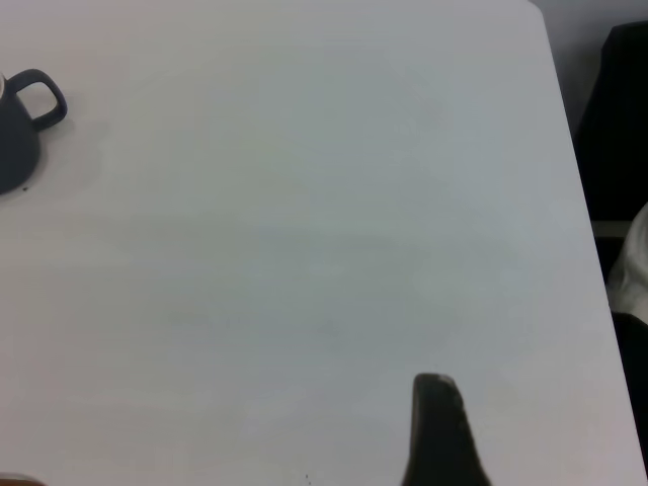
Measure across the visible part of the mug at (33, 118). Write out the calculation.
Physical size ≈ 8.7 cm
Endpoints: (33, 69), (33, 171)
Apparent size = 171 - 69 = 102 px
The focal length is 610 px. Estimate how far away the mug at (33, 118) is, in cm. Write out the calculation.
Depth = focal length * physical size / apparent size = 610 * 8.7 / 102 = 52.0 cm
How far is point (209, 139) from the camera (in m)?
0.586
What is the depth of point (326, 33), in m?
0.669
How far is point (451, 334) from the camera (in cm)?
49.8
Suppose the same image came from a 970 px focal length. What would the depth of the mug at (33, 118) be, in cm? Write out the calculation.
Depth = focal length * physical size / apparent size = 970 * 8.7 / 102 = 82.7 cm
